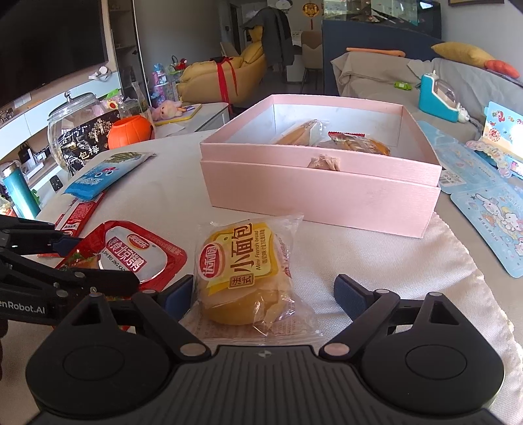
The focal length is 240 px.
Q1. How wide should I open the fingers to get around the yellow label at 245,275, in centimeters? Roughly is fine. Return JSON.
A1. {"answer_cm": 4}

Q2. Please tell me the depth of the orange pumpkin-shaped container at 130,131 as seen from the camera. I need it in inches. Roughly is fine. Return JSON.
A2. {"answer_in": 23}

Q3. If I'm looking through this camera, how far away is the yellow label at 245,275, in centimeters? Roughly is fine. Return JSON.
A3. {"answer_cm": 12}

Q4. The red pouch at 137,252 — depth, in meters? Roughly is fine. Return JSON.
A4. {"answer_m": 0.17}

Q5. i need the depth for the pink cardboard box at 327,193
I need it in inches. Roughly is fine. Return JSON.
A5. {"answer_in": 7}

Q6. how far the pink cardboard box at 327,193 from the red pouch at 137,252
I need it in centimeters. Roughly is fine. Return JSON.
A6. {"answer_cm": 16}

